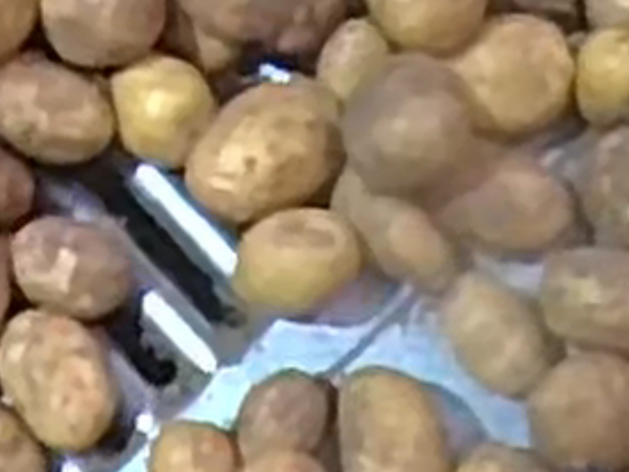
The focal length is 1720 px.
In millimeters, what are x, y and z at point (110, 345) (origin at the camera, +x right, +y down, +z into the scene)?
(-65, 35, 562)

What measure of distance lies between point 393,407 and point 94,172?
0.138 m

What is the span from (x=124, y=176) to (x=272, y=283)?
78 millimetres

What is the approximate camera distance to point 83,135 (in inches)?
21.92

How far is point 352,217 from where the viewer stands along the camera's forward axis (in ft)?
1.790

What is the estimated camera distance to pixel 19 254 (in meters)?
0.552

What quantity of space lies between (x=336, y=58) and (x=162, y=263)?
0.301 ft

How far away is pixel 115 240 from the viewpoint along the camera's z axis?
56.6 centimetres

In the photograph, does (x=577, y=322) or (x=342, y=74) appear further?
(x=342, y=74)

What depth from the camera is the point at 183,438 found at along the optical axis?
52.7cm

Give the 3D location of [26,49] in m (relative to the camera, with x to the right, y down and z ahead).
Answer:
(-0.093, -0.061, 0.565)

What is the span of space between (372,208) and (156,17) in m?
0.093

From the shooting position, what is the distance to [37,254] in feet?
1.805

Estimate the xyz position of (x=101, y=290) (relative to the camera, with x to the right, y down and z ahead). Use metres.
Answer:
(-0.067, 0.017, 0.554)

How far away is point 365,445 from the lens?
509 mm

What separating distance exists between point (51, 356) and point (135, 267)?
0.048m

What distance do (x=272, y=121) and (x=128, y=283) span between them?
7.2 centimetres

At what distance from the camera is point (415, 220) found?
546 mm

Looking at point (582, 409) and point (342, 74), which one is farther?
point (342, 74)

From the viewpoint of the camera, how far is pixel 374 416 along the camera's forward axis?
0.511 meters

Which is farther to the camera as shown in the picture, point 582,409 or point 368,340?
point 368,340
